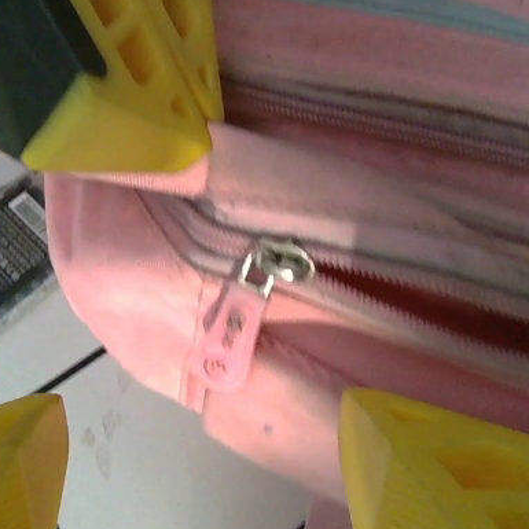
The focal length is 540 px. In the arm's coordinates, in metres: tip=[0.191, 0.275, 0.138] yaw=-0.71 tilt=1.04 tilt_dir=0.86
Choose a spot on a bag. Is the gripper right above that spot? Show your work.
Bag: pixel (147, 263)
Where the gripper would land: (196, 501)
Error right in the picture ≈ -0.013 m
Error up in the picture ≈ 0.049 m
Picture right, in the arm's axes = (cos(yaw), sin(yaw)) = (cos(-0.71), sin(-0.71)) = (0.758, -0.652)
Picture up, in the arm's axes = (-sin(yaw), cos(yaw)) = (0.652, 0.758)
Move = error right · picture right + error up · picture up = -0.013 · (0.758, -0.652) + 0.049 · (0.652, 0.758) = (0.022, 0.046) m
New position = tip + move = (0.191, 0.275) + (0.022, 0.046) = (0.213, 0.321) m
Length of the move = √(0.022² + 0.046²) = 0.051 m
Lined up (within 0.02 m)? 0.051 ≥ 0.02, so no
